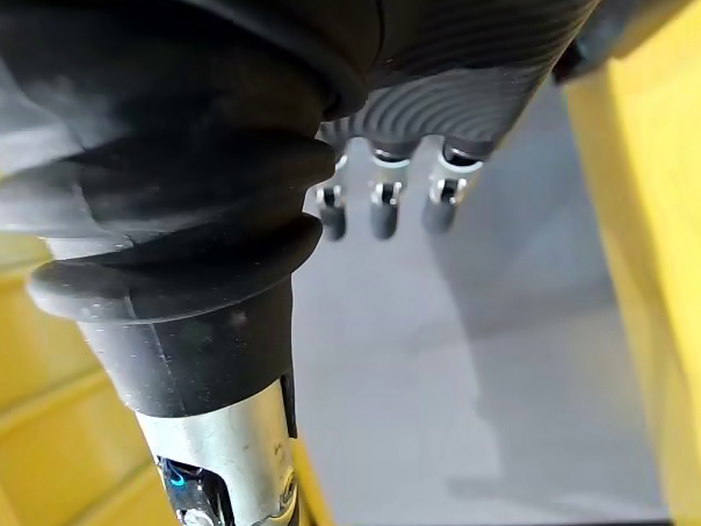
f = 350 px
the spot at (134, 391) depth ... 8.2 cm
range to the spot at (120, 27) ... 4.0 cm
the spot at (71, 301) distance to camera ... 6.0 cm
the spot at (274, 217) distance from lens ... 6.8 cm
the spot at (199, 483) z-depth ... 8.6 cm
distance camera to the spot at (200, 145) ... 5.4 cm
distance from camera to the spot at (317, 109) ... 6.4 cm
